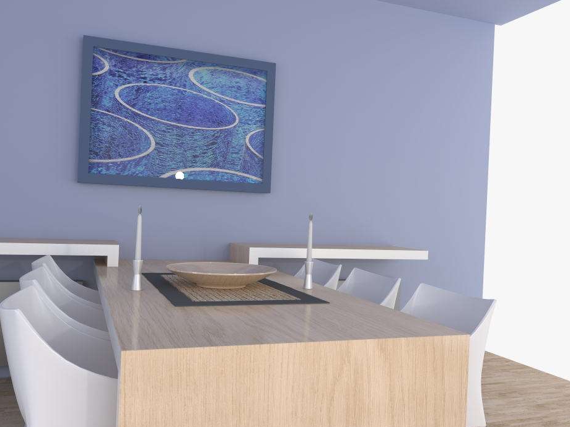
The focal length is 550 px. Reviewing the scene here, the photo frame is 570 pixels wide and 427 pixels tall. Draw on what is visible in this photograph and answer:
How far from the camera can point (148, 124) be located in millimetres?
3513

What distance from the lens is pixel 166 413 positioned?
132 cm

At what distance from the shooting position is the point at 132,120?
3478 mm

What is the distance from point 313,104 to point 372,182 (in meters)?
0.75

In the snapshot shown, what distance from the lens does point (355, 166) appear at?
4.12 metres

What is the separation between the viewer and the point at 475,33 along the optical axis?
4490 mm

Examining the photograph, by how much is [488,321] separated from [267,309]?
0.76 m

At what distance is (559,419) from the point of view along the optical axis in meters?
2.98

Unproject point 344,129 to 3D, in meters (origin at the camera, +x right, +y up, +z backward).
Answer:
(0.44, 0.63, -4.08)

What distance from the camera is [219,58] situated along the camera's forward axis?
3.67m

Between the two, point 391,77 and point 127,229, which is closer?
point 127,229

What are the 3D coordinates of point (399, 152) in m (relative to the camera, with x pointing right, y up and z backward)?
(0.89, 0.47, -4.25)

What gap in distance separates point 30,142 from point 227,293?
1872 millimetres

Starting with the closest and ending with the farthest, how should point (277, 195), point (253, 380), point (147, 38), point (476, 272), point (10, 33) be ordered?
1. point (253, 380)
2. point (10, 33)
3. point (147, 38)
4. point (277, 195)
5. point (476, 272)

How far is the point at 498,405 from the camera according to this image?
3171 millimetres

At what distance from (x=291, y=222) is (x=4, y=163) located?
1.88 metres

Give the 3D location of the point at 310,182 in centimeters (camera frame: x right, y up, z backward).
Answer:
(19, 22, -399)

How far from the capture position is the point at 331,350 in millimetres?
1478

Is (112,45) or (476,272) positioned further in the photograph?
(476,272)

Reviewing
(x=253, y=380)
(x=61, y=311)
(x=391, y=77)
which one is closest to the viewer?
(x=253, y=380)

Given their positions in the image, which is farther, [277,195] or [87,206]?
[277,195]

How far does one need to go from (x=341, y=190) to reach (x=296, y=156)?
0.43 meters

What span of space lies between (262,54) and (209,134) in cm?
71
